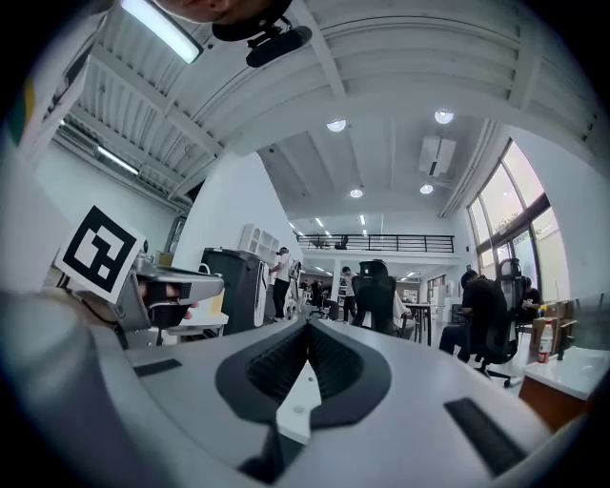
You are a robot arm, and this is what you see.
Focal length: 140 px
viewer distance to the surface at (392, 330)	117 centimeters
viewer distance to the surface at (253, 224)	287 centimeters
viewer distance to the surface at (200, 319)	70 centimeters
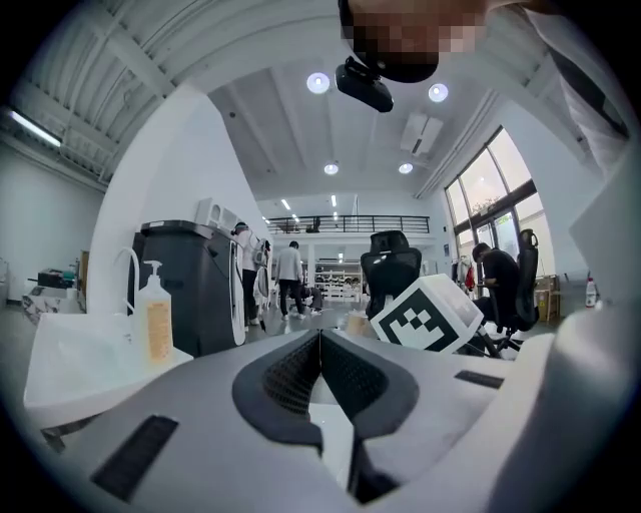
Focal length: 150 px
viewer distance to the surface at (358, 228)	620 centimeters
viewer distance to the surface at (353, 214)	664 centimeters
viewer distance to the surface at (194, 289)	63 centimeters
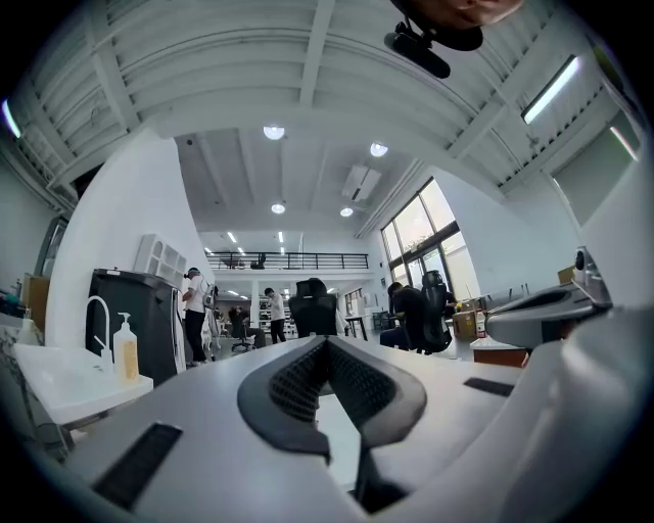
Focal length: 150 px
viewer distance to the surface at (195, 264)	292 centimeters
viewer distance to the surface at (326, 143)	419 centimeters
viewer distance to the surface at (400, 272)	561 centimeters
